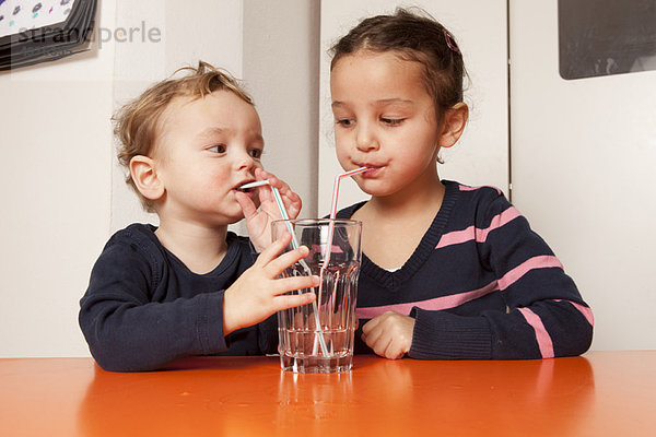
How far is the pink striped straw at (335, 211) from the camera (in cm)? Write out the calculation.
Edges: (365, 167), (321, 273)
Actual size ≈ 12.6 cm
Size in the image = √((365 - 321)² + (273 - 167)²) = 115 px
Focal length ≈ 640 px
Depth = focal length · actual size / size in the image = 640 · 12.6 / 115 = 70.1 cm
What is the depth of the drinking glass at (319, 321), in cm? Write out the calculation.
Edges: (317, 219), (317, 373)
Actual size ≈ 17.3 cm
Size in the image = 373 - 219 = 154 px
Depth = focal length · actual size / size in the image = 640 · 17.3 / 154 = 71.9 cm
